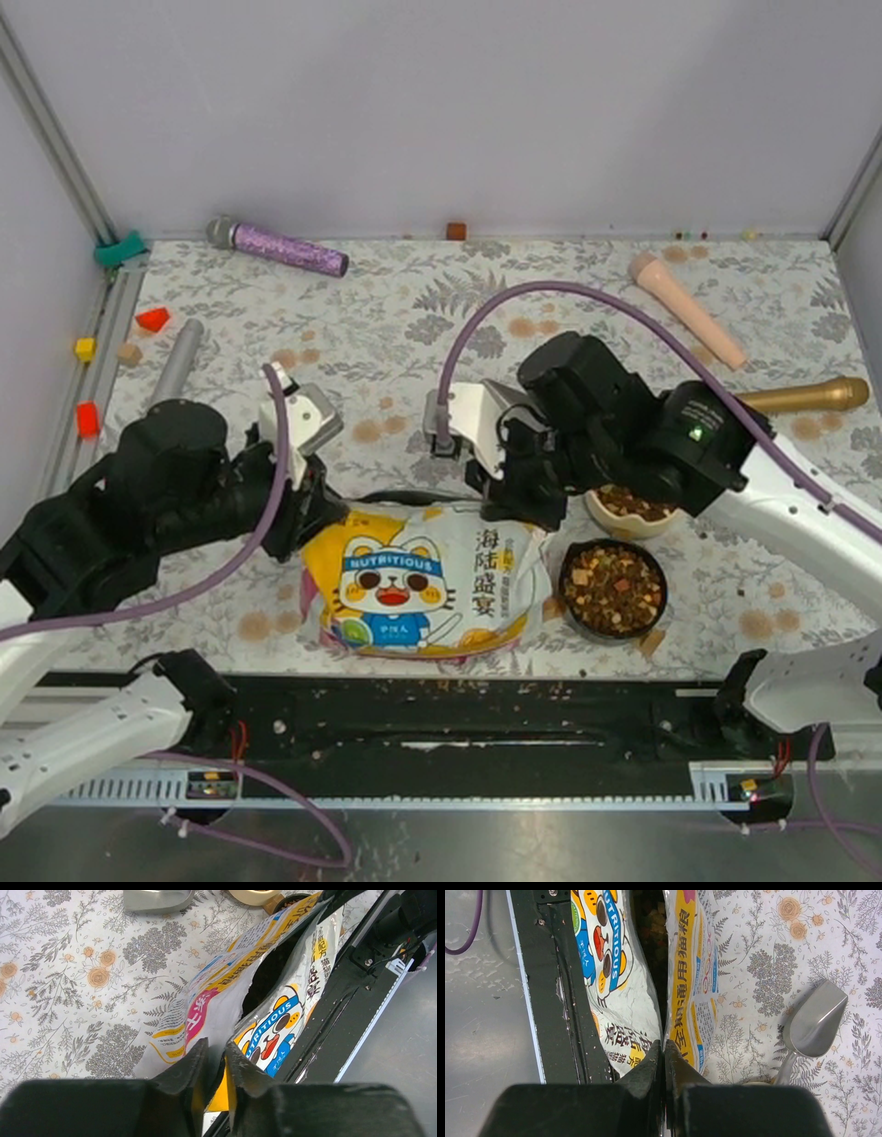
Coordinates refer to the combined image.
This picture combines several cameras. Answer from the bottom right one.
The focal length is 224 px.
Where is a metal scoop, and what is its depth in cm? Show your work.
Position in the image: (813, 1021)
Opposite edges: (785, 1025), (831, 1044)
Size in pixels = √((831 − 785)² + (1044 − 1025)²) = 50 px
Real size ≈ 8.4 cm
Depth = focal length × real size / size in pixels = 224 × 8.4 / 50 = 37.6 cm
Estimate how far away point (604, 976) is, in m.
0.209
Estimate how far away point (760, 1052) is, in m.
0.408
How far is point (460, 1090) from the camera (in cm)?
40.0
